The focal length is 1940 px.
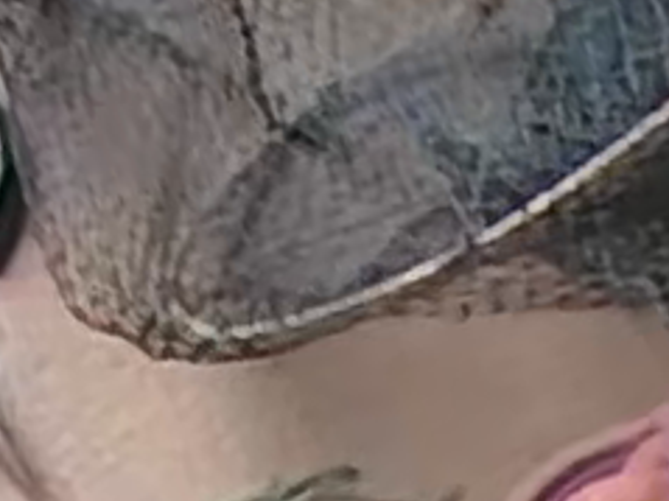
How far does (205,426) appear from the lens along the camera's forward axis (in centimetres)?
57.9

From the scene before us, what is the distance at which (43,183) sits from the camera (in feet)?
1.836

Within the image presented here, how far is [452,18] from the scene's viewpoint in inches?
26.04

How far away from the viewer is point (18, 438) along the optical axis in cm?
57.7

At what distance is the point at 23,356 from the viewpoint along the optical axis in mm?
592

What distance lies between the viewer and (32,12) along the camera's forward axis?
0.602 m

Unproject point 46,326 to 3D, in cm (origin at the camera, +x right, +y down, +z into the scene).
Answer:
(-8.9, 2.3, 59.5)

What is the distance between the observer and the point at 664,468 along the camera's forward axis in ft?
1.752

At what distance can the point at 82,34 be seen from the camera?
57.9cm

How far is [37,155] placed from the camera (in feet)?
1.865
